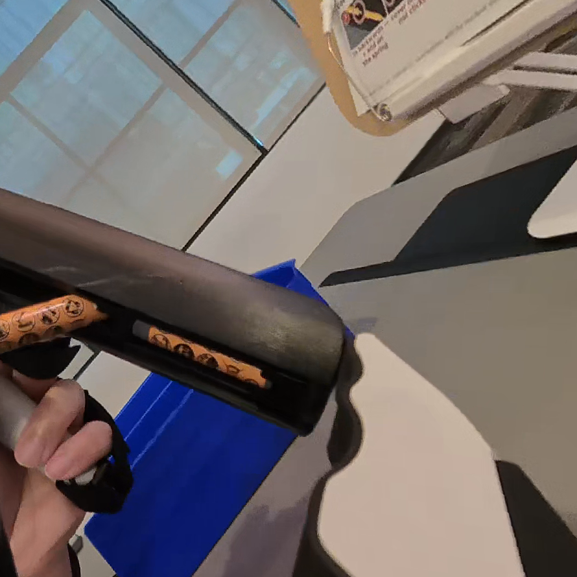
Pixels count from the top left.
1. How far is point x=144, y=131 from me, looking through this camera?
roughly 306.1 cm
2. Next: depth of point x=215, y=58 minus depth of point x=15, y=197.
roughly 311.1 cm
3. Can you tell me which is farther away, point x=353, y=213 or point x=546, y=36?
point x=353, y=213
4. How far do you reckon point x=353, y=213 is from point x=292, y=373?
roughly 73.0 cm
